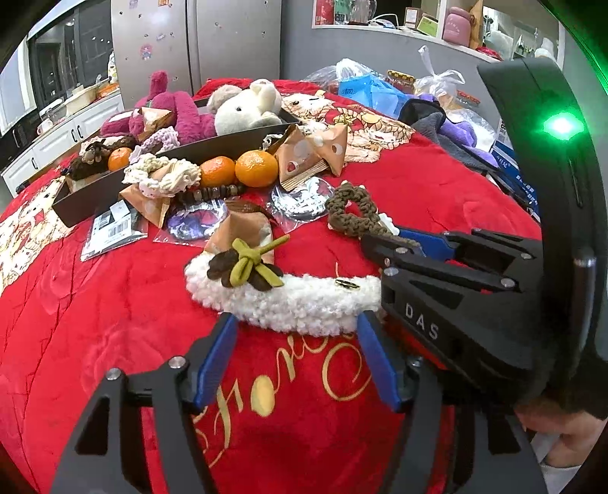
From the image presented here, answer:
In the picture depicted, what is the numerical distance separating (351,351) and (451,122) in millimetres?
463

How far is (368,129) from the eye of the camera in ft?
1.035

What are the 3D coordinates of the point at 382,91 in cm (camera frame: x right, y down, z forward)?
(15.4, -29.6, 32.8)

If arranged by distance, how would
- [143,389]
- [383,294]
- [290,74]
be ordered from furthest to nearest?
[290,74]
[383,294]
[143,389]

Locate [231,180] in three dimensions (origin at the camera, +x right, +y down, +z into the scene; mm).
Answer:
(-60, -67, 197)

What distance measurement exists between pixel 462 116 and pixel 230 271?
0.535 metres

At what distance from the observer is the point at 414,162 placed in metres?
0.262

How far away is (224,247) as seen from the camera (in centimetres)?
13.6

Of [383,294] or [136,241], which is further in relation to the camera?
[136,241]

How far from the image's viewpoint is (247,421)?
0.314 ft

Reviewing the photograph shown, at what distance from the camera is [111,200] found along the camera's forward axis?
189mm

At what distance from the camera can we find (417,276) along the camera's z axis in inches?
3.51

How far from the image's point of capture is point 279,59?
3.195ft

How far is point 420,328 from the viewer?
0.244 ft

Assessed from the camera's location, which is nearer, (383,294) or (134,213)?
(383,294)

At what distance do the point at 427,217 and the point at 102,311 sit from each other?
0.948 ft

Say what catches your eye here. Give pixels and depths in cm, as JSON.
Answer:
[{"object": "olive bow", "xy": [251, 262], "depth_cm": 11.0}, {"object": "dark tray", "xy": [228, 143], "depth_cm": 21.2}, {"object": "cream scrunchie", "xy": [163, 175], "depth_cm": 16.8}]

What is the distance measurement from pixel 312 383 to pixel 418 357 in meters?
0.062
